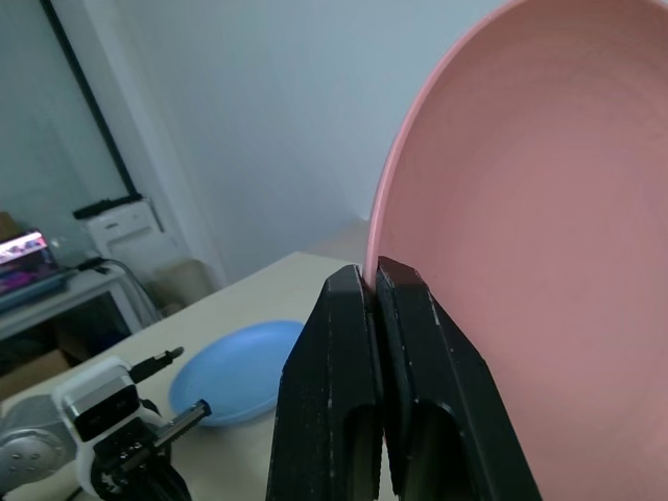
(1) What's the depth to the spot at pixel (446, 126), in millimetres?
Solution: That's 113 millimetres.
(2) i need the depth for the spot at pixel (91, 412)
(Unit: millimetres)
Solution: 268 millimetres.
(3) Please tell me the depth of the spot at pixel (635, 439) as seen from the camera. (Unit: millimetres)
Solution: The camera is 131 millimetres from the spot at pixel (635, 439).
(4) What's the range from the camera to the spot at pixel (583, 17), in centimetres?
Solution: The camera is 11.9 centimetres from the spot at pixel (583, 17).
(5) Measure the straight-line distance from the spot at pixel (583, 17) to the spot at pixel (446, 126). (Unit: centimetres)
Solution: Straight line: 5.5 centimetres.
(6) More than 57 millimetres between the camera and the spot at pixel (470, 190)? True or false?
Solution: True.
